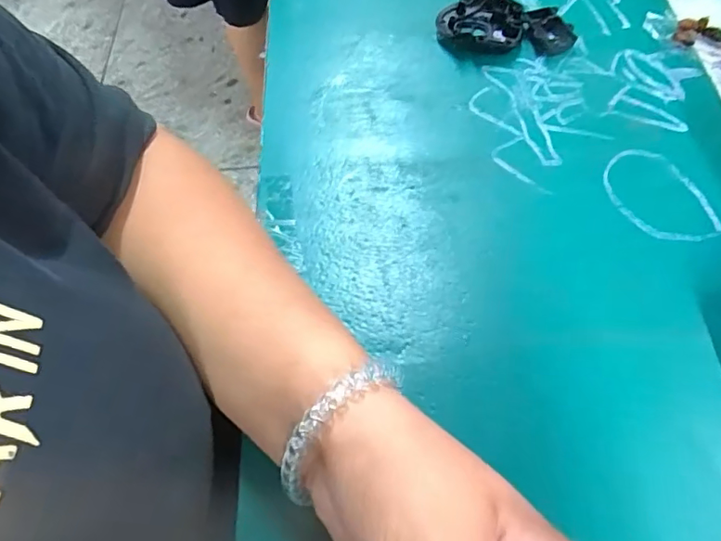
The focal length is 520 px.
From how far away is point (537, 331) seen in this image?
27.2 centimetres

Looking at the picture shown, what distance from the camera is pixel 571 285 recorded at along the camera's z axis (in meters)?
0.28

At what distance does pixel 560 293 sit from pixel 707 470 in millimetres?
100

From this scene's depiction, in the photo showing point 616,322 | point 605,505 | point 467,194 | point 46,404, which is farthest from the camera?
point 467,194

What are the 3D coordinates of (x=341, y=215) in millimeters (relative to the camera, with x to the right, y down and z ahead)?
(-12, -33, 316)

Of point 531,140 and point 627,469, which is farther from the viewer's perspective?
point 531,140

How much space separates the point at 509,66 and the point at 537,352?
207 millimetres

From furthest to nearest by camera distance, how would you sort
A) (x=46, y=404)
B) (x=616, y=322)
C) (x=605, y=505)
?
1. (x=616, y=322)
2. (x=605, y=505)
3. (x=46, y=404)

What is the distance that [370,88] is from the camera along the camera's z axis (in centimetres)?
36.2

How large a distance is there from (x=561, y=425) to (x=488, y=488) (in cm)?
10.0

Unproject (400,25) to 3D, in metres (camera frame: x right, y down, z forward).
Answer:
(0.030, -0.185, 0.387)

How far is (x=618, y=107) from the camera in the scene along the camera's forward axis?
0.34 meters

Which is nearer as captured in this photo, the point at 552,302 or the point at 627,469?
the point at 627,469

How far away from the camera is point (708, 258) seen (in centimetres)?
28.1

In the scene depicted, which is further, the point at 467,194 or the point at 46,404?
the point at 467,194

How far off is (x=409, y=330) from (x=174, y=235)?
12.6 centimetres

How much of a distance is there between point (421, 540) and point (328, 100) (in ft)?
0.95

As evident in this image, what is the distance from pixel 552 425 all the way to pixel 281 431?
0.13 meters

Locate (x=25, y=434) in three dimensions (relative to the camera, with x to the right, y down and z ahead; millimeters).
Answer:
(-90, 44, 144)

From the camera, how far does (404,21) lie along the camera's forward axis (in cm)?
38.7

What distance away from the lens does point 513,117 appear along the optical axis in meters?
0.34

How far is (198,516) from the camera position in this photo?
20.9cm

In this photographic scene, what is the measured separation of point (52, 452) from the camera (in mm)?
149
